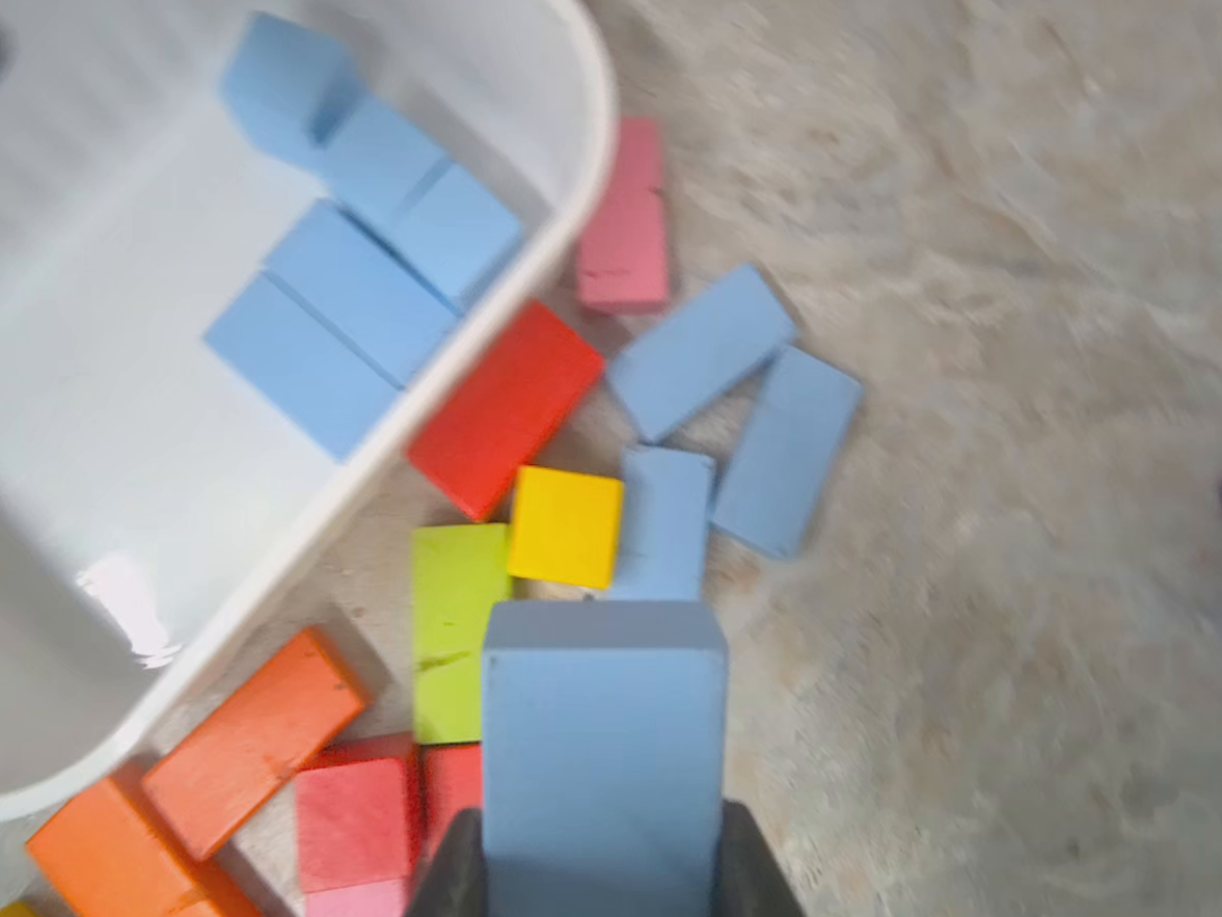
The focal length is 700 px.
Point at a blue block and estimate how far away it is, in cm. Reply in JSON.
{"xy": [605, 679], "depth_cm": 8.0}
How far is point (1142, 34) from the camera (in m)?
0.274
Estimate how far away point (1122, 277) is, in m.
0.257
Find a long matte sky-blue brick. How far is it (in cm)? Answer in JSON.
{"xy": [730, 329], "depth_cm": 23.3}
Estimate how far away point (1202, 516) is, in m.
0.245
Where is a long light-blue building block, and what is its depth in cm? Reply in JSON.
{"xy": [335, 268], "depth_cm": 21.9}
